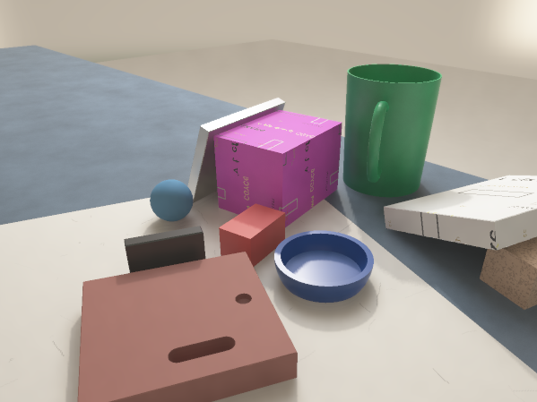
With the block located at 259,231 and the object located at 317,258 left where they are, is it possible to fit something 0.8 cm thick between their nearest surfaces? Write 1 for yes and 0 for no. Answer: 1
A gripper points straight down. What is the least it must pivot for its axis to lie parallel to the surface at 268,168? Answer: 0°
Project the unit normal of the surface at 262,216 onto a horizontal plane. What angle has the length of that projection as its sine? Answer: 0°
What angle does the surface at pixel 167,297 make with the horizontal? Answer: 0°
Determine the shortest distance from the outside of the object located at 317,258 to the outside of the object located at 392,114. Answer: 8.0 cm
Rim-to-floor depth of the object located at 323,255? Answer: 1.4 cm
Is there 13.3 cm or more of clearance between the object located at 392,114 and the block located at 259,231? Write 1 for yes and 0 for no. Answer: 0
